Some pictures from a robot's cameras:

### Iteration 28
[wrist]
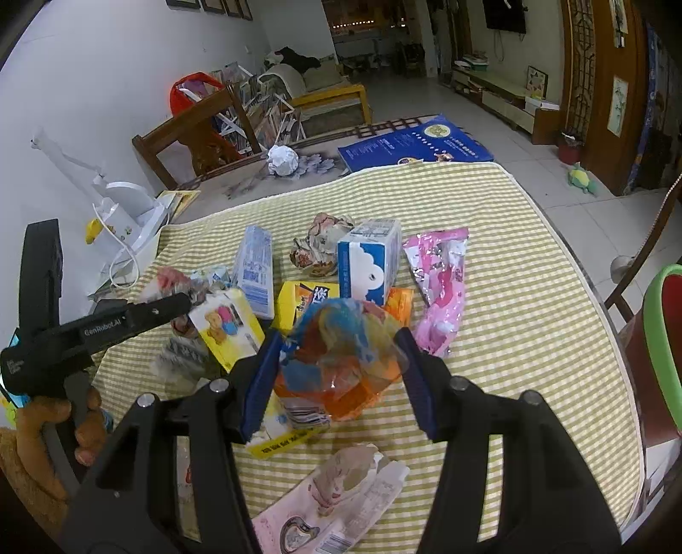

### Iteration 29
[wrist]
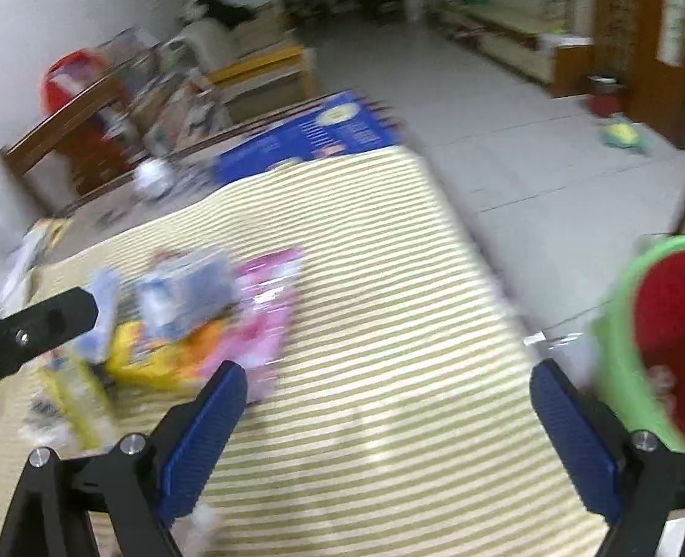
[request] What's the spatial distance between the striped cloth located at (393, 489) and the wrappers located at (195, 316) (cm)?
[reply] 19.1cm
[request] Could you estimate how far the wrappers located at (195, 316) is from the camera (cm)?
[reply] 27.7cm
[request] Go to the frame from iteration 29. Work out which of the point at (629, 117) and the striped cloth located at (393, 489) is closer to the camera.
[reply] the striped cloth located at (393, 489)
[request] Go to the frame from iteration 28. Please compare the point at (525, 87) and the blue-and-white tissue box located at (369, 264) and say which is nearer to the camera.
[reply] the blue-and-white tissue box located at (369, 264)
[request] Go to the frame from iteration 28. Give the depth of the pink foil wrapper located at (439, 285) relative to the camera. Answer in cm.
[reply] 23.9cm
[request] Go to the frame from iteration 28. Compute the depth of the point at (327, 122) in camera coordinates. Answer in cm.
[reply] 182.8cm
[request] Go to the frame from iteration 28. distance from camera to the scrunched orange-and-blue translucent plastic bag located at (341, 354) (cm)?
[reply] 10.5cm
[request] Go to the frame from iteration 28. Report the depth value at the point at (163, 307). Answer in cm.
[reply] 16.2cm
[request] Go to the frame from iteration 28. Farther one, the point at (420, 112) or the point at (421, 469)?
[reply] the point at (420, 112)
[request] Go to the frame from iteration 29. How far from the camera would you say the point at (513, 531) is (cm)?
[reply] 18.0cm
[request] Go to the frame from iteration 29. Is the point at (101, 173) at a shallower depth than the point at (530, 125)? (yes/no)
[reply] yes
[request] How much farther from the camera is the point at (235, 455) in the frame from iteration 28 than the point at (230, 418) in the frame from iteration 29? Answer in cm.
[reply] 8.4cm
